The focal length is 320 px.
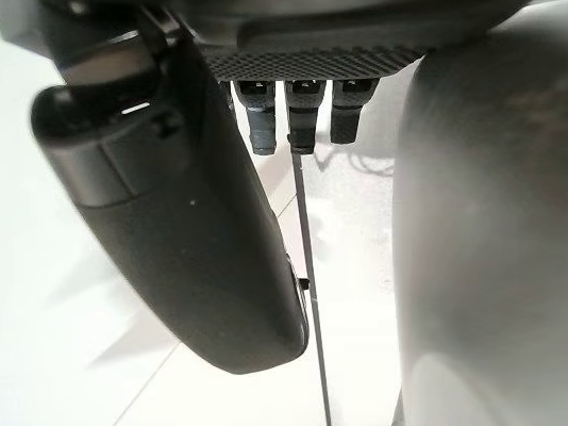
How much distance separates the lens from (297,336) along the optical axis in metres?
0.090

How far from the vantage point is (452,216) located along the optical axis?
7.6cm

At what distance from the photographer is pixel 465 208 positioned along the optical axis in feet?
0.238

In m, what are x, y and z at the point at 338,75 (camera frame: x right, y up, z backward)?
(0.015, 0.038, -0.088)

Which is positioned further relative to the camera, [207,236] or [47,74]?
[47,74]

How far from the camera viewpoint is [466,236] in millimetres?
71

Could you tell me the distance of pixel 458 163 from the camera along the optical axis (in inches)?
2.95

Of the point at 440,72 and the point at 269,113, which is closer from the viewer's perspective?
the point at 440,72

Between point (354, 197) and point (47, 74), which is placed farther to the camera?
point (354, 197)

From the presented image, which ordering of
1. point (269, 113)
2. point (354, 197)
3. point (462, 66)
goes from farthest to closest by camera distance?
point (354, 197)
point (269, 113)
point (462, 66)

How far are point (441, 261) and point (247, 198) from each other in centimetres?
4.8

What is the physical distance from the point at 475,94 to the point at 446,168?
1.7cm

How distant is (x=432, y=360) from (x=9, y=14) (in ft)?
0.343

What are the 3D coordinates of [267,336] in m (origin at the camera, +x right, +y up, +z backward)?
(-0.004, -0.032, -0.083)

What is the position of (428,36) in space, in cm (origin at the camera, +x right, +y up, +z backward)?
(2.9, 3.6, -6.6)

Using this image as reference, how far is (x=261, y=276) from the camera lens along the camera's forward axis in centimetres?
7.3

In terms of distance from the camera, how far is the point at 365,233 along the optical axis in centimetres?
85.3

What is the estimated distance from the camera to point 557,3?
0.274 feet

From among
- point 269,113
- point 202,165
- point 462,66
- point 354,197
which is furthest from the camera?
point 354,197

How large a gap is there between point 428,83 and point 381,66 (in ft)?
0.045

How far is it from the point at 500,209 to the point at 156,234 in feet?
0.216

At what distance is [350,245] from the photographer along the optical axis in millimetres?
873

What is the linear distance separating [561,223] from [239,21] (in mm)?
64
